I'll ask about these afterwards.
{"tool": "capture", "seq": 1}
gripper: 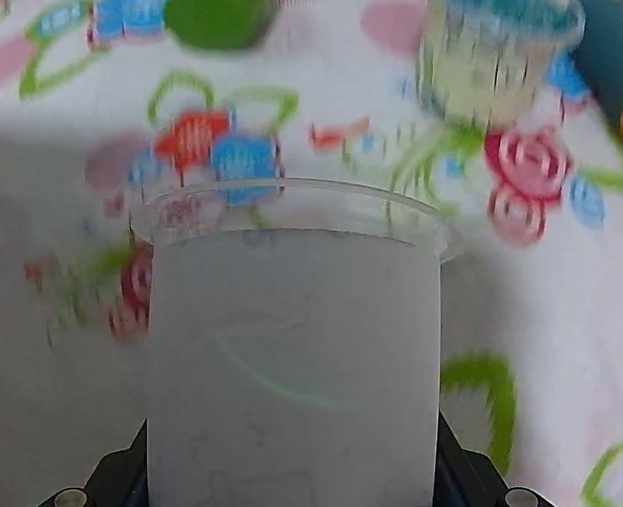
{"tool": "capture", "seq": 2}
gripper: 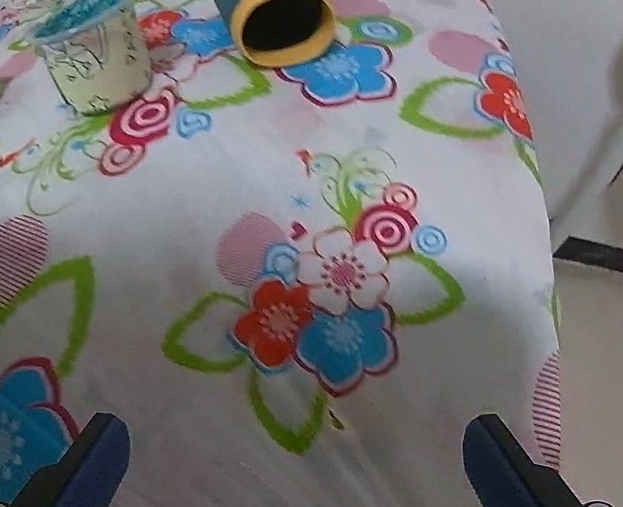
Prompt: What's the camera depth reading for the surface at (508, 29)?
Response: It's 601 mm away.

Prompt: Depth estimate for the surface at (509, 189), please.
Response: Roughly 227 mm.

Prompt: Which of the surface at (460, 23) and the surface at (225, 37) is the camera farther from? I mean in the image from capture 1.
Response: My answer is the surface at (225, 37).

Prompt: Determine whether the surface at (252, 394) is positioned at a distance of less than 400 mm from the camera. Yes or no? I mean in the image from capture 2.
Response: yes

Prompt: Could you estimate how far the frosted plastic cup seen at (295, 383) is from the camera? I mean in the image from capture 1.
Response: I'd say 71 mm.

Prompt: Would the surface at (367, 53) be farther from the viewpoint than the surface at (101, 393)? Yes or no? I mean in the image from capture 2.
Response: yes

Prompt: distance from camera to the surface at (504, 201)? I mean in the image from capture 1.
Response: 197 mm, roughly.

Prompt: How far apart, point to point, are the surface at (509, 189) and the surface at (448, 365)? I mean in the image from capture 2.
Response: About 109 mm.

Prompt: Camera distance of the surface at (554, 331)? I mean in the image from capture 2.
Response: Looks like 183 mm.

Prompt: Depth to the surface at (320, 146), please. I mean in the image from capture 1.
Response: It's about 206 mm away.

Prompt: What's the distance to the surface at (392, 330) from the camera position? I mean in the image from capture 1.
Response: The surface at (392, 330) sits about 79 mm away.

